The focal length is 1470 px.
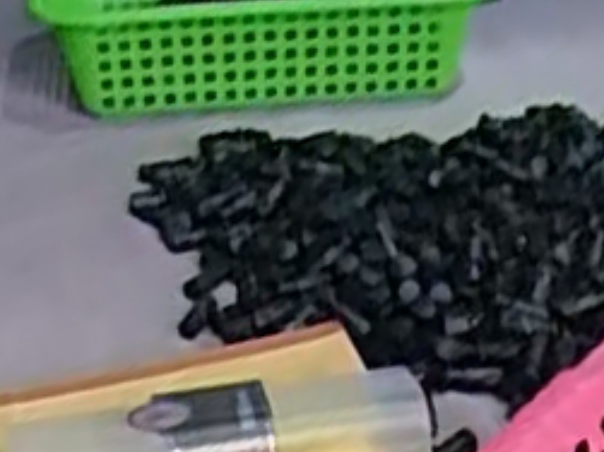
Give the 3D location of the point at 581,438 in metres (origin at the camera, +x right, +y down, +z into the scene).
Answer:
(0.081, 0.062, 0.431)

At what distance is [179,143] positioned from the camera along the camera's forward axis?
893 mm

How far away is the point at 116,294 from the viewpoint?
0.742m

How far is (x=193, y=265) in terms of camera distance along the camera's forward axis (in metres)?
0.758

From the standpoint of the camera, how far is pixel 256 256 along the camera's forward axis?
72.9cm

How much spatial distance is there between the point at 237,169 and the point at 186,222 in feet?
0.151

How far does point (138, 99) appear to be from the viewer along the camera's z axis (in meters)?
0.950

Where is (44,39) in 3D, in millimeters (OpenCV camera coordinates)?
(-189, -137, 1073)

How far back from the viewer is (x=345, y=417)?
54.5 cm

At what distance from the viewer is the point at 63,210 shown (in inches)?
33.01

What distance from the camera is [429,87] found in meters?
0.962

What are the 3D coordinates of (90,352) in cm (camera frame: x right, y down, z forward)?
(-10.3, 6.1, 71.1)

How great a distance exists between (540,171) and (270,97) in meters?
0.254

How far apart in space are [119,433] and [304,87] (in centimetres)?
45.0

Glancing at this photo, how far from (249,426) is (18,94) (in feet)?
1.666

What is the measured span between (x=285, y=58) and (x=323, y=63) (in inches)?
1.01

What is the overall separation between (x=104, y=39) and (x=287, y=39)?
0.378 feet

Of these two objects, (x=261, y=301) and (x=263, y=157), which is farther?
(x=263, y=157)

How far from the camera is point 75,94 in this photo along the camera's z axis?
40.00 inches
